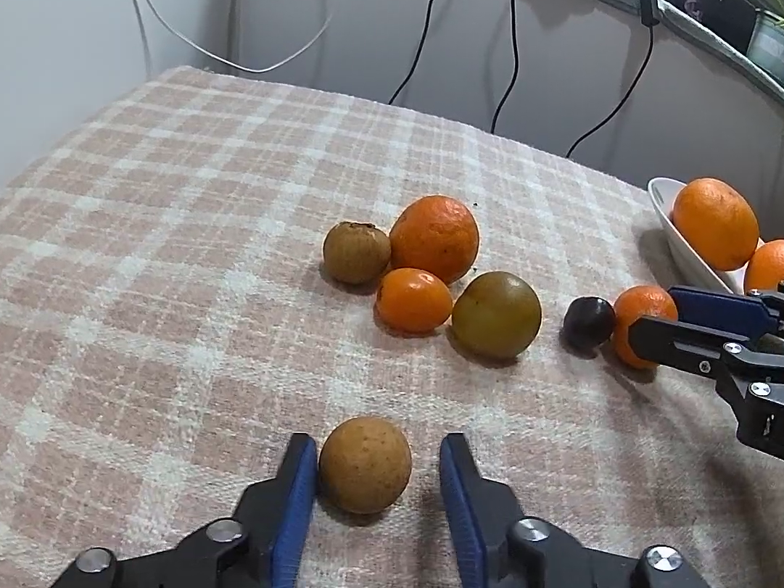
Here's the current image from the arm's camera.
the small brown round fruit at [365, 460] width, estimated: 2.4 cm
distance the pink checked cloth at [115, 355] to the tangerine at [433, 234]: 12.5 cm
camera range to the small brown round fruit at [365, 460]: 10.9 cm
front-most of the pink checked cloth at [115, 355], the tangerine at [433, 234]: The pink checked cloth
